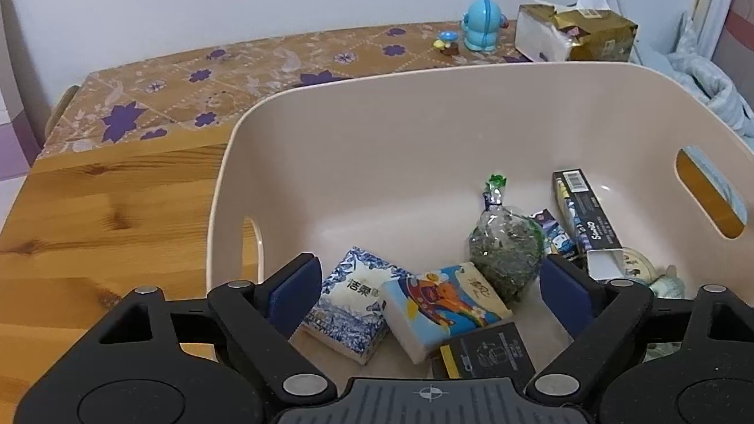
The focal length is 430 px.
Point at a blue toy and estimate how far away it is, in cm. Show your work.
Location: (482, 24)
Opposite edges: (462, 17), (500, 30)
Size in the image = sqrt((500 - 462)**2 + (30 - 17)**2) = 40 px
Physical size ~ 5.0 cm
Depth = focal length * physical size / size in the image = 430 * 5.0 / 40 = 53.8 cm
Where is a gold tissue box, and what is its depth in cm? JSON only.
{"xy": [575, 38], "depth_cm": 46.2}
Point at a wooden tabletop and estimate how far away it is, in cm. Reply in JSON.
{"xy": [90, 218], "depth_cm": 29.6}
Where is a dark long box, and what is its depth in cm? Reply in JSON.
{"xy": [587, 224], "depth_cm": 26.2}
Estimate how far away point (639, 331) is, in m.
0.084
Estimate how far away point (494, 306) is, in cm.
23.8
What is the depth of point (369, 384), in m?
0.061
